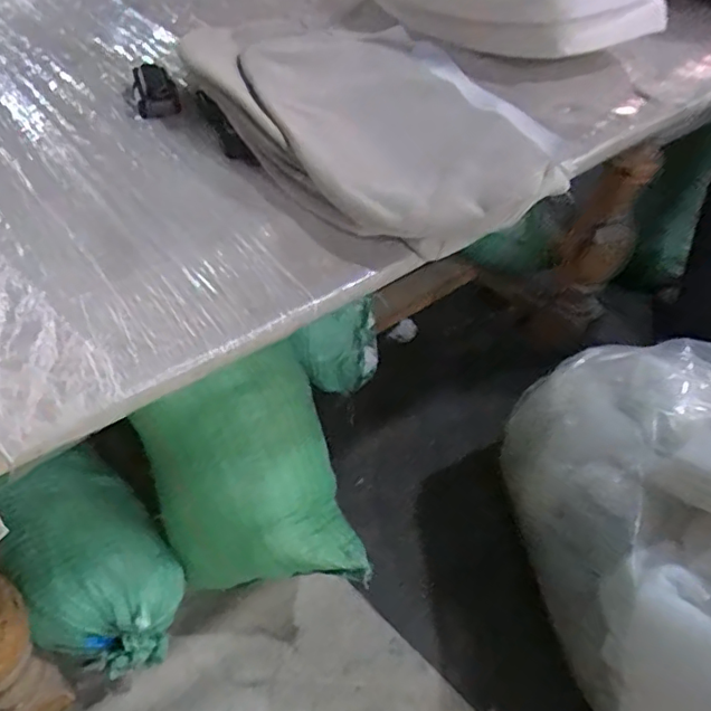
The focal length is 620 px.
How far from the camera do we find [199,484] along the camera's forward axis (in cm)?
97.6

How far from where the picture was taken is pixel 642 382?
3.313 ft

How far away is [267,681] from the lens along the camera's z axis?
1.017m

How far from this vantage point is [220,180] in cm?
62.9

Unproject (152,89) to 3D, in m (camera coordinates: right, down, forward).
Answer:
(-0.238, -0.311, 0.724)

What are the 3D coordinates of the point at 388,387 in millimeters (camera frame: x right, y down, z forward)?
(78, 76, 1491)

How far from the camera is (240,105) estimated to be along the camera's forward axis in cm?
66.2

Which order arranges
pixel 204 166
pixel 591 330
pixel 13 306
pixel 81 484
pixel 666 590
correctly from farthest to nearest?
pixel 591 330
pixel 81 484
pixel 666 590
pixel 204 166
pixel 13 306

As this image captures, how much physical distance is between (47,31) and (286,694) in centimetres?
108.3

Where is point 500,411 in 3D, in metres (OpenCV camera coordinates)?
(0.343, 0.134, 1.499)

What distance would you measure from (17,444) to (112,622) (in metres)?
0.576

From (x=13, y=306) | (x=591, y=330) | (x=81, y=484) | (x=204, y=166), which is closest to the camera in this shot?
(x=13, y=306)

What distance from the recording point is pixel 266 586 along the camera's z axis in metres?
1.123

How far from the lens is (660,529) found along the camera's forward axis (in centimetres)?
87.7

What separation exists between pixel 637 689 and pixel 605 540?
0.643 feet

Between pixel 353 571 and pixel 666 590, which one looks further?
pixel 353 571

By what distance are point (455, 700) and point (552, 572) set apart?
10.26 inches

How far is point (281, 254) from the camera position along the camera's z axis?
56.5cm

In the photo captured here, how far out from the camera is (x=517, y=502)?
1162 millimetres

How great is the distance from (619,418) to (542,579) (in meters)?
0.311

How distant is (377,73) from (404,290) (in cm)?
90.9

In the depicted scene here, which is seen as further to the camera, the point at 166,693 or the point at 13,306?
the point at 166,693

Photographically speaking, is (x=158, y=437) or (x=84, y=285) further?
(x=158, y=437)
